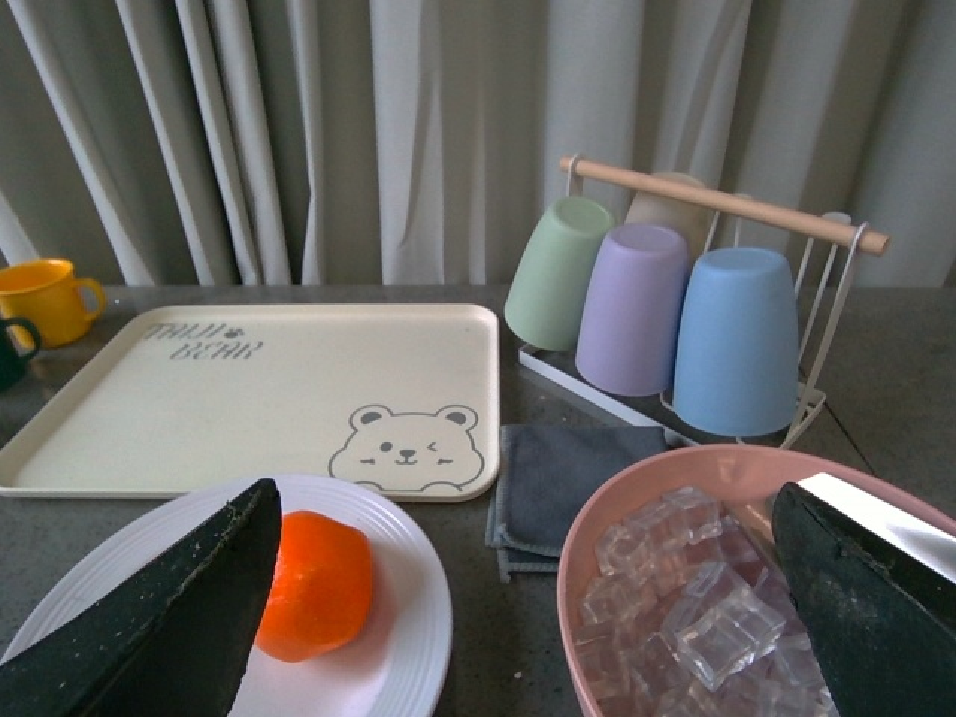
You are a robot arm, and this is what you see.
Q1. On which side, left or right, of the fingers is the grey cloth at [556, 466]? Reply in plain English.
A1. The grey cloth at [556, 466] is positioned to the gripper's right.

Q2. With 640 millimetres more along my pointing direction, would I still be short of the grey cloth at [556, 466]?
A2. No.

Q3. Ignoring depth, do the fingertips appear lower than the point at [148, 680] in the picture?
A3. No.

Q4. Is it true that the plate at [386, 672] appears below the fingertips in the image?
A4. Yes.

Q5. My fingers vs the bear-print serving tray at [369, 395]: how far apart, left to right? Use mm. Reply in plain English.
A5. Taken left-right from the claw, the bear-print serving tray at [369, 395] is located 104 millimetres left.

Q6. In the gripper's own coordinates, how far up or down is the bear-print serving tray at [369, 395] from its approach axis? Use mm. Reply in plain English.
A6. In the gripper's frame, the vertical correction needed to align with the bear-print serving tray at [369, 395] is 212 millimetres down.

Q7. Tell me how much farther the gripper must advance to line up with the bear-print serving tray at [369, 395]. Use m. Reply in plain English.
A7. Ignoring sideways offset, the bear-print serving tray at [369, 395] is ahead of the fingertips along the gripper's axis by 0.359 metres.

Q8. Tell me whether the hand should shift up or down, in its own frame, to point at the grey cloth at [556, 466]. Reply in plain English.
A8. In the gripper's own frame, pointing straight at the grey cloth at [556, 466] requires the gripper to move down.

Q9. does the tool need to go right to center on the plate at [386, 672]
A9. No.

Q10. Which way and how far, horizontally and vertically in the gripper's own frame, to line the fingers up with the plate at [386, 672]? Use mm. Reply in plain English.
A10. To line the gripper up with the plate at [386, 672] in its own frame, it should move 54 millimetres left and 210 millimetres down.

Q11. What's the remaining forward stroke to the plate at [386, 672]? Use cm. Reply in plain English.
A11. In the gripper's forward direction, the gap from the tips to the plate at [386, 672] measures 10.2 centimetres.

